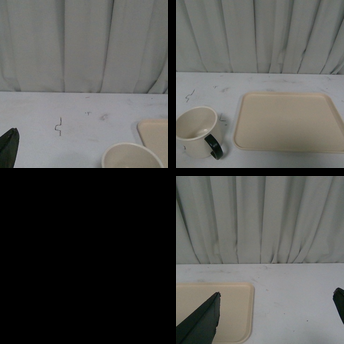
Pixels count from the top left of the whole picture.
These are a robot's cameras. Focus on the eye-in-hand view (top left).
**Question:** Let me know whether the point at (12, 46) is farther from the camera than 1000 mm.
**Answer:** No.

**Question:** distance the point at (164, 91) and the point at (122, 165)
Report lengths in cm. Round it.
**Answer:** About 36 cm.

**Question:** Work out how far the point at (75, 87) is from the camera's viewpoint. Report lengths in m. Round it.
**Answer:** About 0.59 m.

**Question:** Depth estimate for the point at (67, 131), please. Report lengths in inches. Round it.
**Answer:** About 18 in.

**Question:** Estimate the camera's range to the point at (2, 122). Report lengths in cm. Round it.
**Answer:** About 48 cm.

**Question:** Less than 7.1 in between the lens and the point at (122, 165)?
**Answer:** No.

